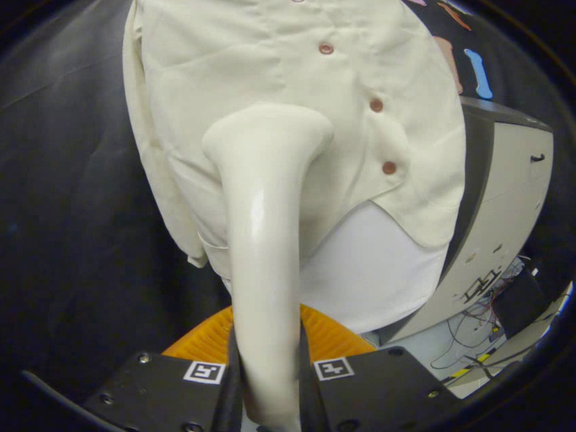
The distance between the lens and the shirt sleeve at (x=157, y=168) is eight inches.
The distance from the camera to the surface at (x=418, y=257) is ten inches.
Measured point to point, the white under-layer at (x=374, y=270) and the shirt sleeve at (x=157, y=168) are twelve inches apart.
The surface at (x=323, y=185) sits eight inches from the camera.
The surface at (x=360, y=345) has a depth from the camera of three inches.
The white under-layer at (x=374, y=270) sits ten inches from the camera.
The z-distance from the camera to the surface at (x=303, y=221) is nine inches.
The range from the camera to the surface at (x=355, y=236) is ten inches.
